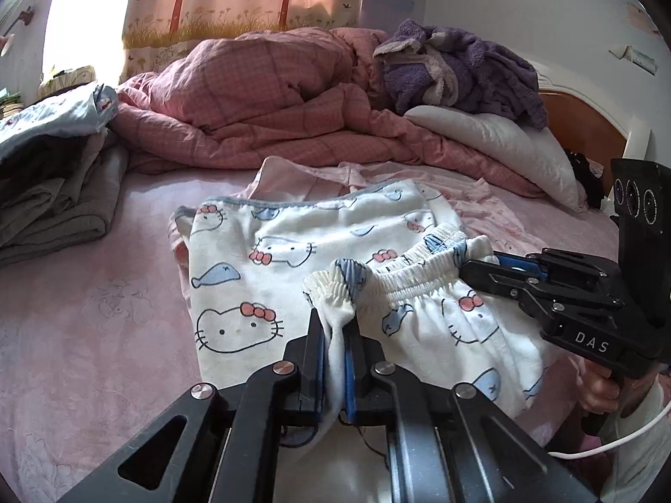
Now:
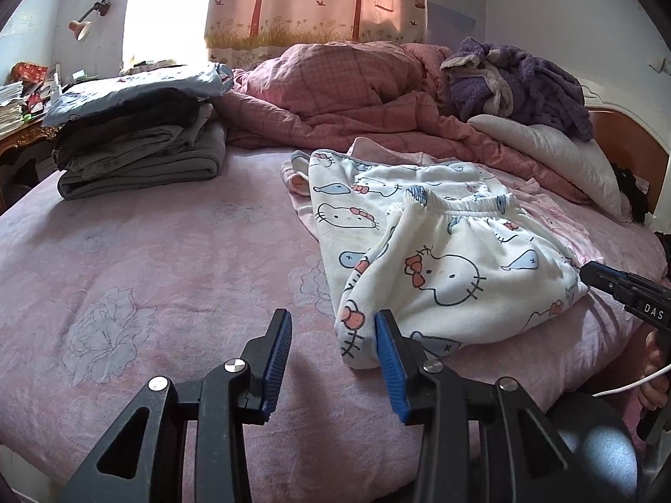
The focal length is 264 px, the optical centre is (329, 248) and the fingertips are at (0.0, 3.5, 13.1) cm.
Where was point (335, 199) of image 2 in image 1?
[220, 294]
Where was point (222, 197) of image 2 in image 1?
[110, 273]
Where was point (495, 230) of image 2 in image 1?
[453, 322]
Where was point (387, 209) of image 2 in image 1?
[296, 288]
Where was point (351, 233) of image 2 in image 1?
[242, 361]
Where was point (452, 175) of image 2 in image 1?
[387, 207]
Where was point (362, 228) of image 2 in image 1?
[257, 346]
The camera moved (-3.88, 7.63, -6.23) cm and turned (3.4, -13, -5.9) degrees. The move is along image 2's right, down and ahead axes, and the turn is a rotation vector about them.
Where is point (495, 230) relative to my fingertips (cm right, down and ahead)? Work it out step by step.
Match in image 1: (453, 322)
Lens distortion: too large to triangulate
Depth ≈ 17.1 cm
Right of the camera ≈ 12.6 cm
Down from the camera ≈ -1.4 cm
Offset = (right, down, depth) - fingertips = (12.6, -1.4, 17.1) - (0.0, 3.5, 13.1) = (12.6, -4.9, 4.0) cm
Between the fingers? no
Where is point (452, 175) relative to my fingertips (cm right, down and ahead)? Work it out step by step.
Match in image 1: (387, 207)
Lens distortion: too large to triangulate
Depth ≈ 29.5 cm
Right of the camera ≈ 15.4 cm
Down from the camera ≈ -9.2 cm
Offset = (right, down, depth) - fingertips = (15.4, -9.2, 29.5) - (0.0, 3.5, 13.1) = (15.4, -12.7, 16.4) cm
Between the fingers? no
